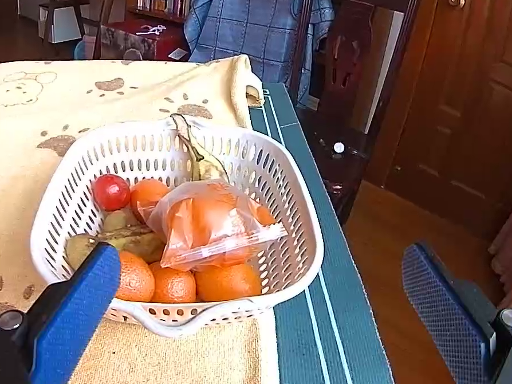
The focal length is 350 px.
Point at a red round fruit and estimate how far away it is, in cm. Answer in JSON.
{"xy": [110, 191], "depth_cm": 24.4}
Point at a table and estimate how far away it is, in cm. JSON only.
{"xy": [336, 373], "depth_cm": 19.1}
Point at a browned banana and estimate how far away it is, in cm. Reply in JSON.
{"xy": [128, 242], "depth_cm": 21.8}
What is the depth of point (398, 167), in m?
1.567
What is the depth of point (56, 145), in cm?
33.6
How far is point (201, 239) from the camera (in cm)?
18.3
